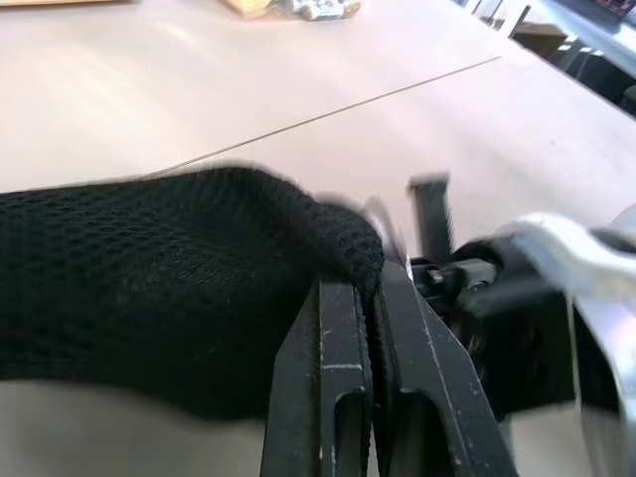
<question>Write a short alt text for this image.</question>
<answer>Black mesh fabric held in a robot gripper over a pale table.</answer>
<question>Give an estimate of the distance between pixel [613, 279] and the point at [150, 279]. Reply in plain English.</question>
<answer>The real-world distance between pixel [613, 279] and the point at [150, 279] is approximately 11.8 centimeters.</answer>
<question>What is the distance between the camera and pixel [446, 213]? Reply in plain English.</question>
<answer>The z-distance from the camera to pixel [446, 213] is 15.9 centimeters.</answer>
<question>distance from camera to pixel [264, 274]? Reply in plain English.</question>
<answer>Pixel [264, 274] sits 9.8 centimeters from the camera.</answer>
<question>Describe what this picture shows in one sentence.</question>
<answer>A dark gripper pinches a piece of black mesh fabric above a pale tabletop, with black and silver mechanical equipment to the right and a few objects at the far edge.</answer>
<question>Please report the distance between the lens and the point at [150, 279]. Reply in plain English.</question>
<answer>The photo places the point at [150, 279] at a depth of 10.1 centimeters.</answer>
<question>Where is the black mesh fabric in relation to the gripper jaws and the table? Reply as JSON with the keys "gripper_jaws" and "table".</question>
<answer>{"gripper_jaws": "held between them", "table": "above it"}</answer>
